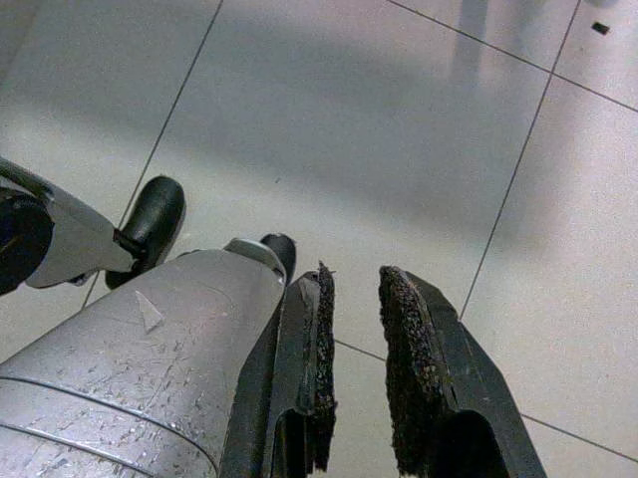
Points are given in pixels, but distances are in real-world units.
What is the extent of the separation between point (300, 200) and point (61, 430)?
23.15 inches

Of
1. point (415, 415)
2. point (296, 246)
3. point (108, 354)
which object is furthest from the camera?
point (296, 246)

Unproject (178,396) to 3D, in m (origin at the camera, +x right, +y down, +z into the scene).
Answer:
(-0.040, 0.047, 0.115)

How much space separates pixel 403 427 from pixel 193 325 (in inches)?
3.55

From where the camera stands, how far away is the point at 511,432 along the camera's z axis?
63 mm

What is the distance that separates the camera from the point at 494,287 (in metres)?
0.69

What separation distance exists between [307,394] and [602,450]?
2.818 feet

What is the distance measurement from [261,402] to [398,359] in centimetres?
3.1

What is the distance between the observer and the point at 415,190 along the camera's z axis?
69.8 cm

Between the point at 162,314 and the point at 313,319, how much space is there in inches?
3.40

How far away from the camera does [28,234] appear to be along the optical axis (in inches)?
12.09

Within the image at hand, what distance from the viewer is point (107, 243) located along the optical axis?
46.6 centimetres

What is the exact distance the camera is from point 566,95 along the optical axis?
2.467ft

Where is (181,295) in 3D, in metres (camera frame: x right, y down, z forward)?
(-0.058, 0.026, 0.168)

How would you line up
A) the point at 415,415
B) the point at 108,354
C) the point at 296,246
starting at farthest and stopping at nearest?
the point at 296,246 > the point at 108,354 > the point at 415,415

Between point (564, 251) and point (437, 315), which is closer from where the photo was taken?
point (437, 315)

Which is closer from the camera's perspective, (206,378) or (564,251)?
(206,378)

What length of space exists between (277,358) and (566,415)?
814mm

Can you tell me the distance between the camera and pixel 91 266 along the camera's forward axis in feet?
1.50

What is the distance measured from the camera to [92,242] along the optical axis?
0.43 meters

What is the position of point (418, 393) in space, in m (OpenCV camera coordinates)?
(0.018, 0.029, 0.072)

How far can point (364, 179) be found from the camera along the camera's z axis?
0.69 m

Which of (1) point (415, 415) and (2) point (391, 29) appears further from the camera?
(2) point (391, 29)
